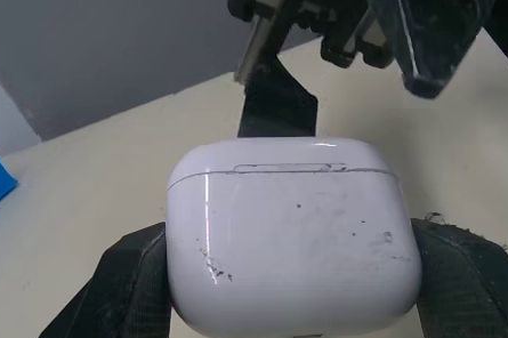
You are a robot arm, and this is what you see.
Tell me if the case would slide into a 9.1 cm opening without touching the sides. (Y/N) Y
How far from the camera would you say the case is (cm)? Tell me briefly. 8.4 cm, roughly.
